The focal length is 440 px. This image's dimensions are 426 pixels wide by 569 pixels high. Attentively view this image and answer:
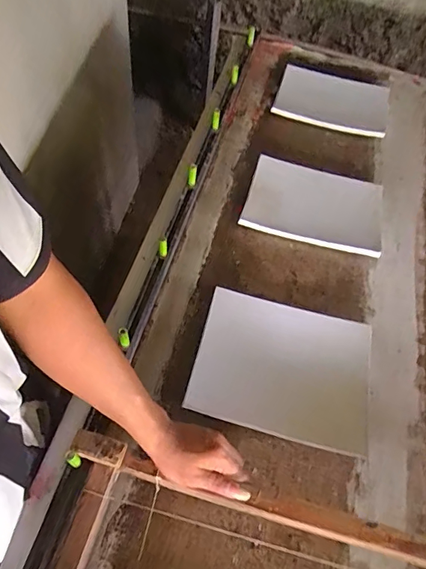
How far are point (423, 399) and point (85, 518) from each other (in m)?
0.521

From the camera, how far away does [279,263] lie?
0.825 m

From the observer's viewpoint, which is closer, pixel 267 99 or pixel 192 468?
pixel 192 468

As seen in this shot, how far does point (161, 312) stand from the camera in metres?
0.746

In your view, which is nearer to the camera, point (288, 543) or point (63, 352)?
point (63, 352)

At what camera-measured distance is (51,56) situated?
130.5 centimetres

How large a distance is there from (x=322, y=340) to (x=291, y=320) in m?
0.061

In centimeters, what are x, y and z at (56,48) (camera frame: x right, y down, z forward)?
(-45.1, -67.6, 130.3)

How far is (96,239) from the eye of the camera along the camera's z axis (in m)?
1.819

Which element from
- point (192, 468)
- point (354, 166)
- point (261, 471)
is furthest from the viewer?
point (354, 166)

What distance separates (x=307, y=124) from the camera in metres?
1.046

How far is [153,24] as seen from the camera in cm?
184.1

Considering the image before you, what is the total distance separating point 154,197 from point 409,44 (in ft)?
3.468

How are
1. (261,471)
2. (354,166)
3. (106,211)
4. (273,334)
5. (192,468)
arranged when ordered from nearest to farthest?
(192,468)
(261,471)
(273,334)
(354,166)
(106,211)

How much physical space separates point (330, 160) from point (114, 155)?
1002 mm

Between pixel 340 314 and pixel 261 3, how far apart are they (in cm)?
136.6

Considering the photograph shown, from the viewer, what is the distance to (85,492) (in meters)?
0.538

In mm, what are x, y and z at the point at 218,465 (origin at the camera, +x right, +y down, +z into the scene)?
(7, 225, 536)

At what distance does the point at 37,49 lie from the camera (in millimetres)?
1315

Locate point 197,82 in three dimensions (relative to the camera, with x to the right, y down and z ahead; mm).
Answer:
(-68, -840, 1917)

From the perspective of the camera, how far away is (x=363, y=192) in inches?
35.98

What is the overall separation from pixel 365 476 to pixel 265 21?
161.8 centimetres

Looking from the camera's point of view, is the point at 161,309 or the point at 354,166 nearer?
the point at 161,309
